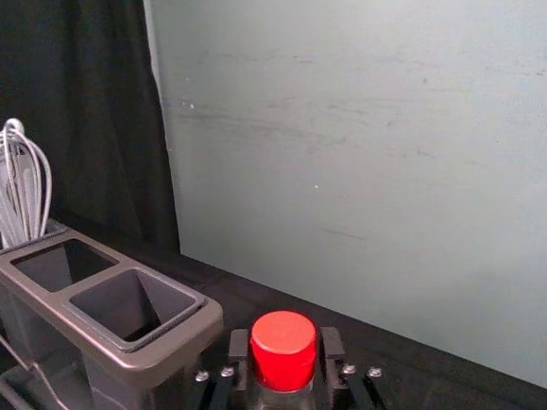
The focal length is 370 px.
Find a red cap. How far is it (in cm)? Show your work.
Location: (283, 336)
Edge pixels: (283, 311), (283, 391)
Span in the image = 391 - 311 = 80 px
True span: about 3.1 cm
Distance from the camera = focal length * true span / span in the image = 370 * 3.1 / 80 = 14.3 cm
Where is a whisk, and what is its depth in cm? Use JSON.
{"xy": [12, 166], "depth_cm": 26.1}
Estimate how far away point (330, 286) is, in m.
0.82
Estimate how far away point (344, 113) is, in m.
0.68
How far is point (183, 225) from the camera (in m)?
1.03
